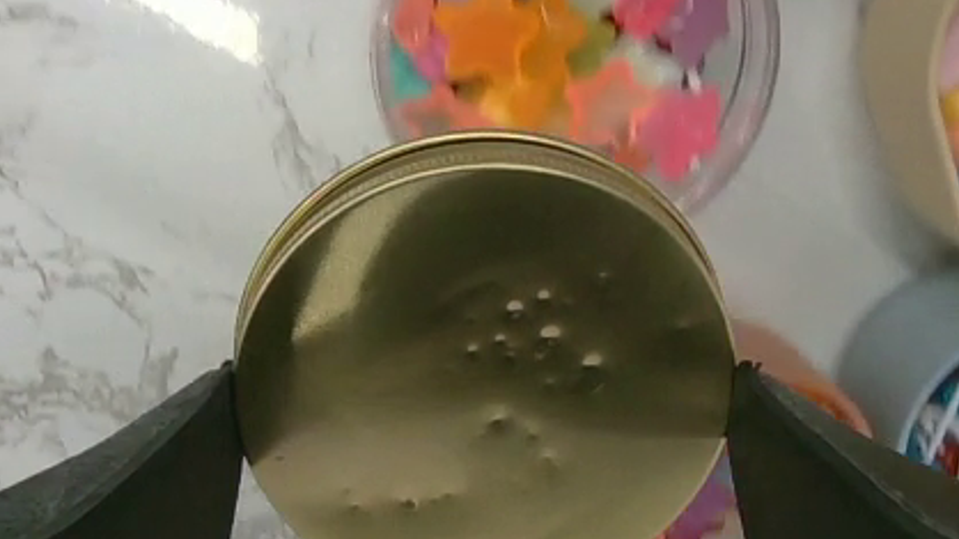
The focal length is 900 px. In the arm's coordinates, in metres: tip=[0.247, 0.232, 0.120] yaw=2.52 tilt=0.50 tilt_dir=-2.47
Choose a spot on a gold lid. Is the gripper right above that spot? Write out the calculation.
Gold lid: at (487, 342)
Spot straight below the gripper: (489, 400)
Error right in the image: about -0.002 m
Error up in the image: about 0.012 m
Image right, in the arm's axes = (cos(yaw), sin(yaw)) = (cos(2.52), sin(2.52)) = (-0.813, 0.582)
Image up, in the arm's axes = (-sin(yaw), cos(yaw)) = (-0.582, -0.813)
Move = error right * image right + error up * image up = -0.002 * (-0.813, 0.582) + 0.012 * (-0.582, -0.813) = (-0.005, -0.011) m
Target = tip + move = (0.247, 0.232) + (-0.005, -0.011) = (0.242, 0.221) m
Distance to move = sqrt((-0.005)^2 + (-0.011)^2) = 0.012 m
Lined up (within 0.02 m)? 0.012 < 0.02, so yes
